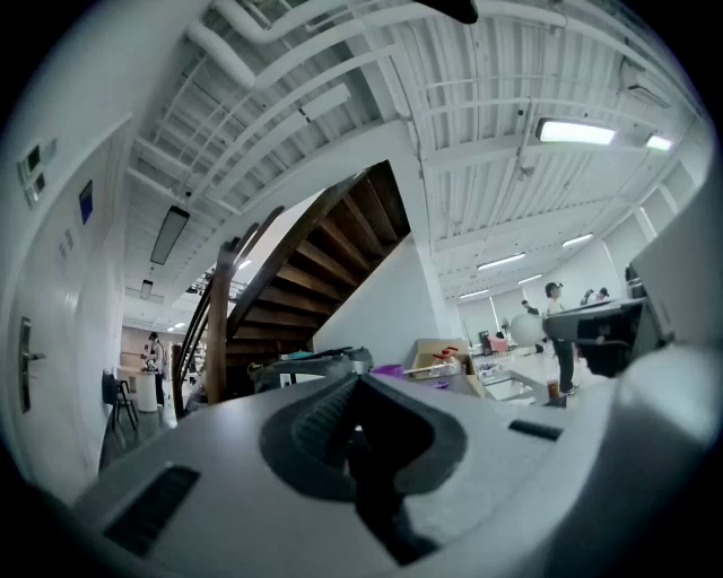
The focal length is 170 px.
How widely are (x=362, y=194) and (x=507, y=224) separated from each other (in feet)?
9.025

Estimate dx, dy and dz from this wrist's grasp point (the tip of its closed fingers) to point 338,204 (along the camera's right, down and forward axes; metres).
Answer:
(-0.176, -0.751, 1.208)

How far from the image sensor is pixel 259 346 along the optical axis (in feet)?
6.195

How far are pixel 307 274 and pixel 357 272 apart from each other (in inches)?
30.27

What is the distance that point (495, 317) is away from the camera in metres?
5.261

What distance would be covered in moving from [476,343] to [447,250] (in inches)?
186.39

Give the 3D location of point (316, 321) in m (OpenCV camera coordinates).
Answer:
(-0.603, 0.463, 2.396)

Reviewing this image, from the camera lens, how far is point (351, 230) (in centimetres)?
165.9

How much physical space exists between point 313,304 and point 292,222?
101.9 cm

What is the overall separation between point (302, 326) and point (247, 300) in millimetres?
940

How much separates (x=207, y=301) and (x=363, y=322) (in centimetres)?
196.7

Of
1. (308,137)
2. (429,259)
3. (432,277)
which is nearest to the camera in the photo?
(308,137)

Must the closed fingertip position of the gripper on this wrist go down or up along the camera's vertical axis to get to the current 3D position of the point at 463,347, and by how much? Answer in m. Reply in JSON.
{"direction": "down", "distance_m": 0.585}

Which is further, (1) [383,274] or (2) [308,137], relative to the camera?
(1) [383,274]

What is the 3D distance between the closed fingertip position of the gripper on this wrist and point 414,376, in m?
1.365

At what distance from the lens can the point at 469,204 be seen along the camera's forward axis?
6.300 feet

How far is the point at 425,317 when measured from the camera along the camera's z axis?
2.011m

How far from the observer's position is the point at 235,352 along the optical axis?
1.578 meters

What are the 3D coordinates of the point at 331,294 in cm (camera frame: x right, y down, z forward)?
(-33.8, 6.2, 209.9)

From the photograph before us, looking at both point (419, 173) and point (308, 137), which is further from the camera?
point (419, 173)

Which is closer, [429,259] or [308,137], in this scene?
[308,137]

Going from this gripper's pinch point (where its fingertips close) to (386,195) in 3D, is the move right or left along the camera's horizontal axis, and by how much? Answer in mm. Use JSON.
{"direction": "right", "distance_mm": 286}

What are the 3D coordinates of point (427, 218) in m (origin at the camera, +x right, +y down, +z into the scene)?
(0.797, -0.821, 1.812)

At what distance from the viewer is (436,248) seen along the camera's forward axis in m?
2.727

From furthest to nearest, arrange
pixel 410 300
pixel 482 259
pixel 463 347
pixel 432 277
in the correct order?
pixel 482 259, pixel 432 277, pixel 410 300, pixel 463 347

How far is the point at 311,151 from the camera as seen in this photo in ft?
3.720

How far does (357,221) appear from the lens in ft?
5.087
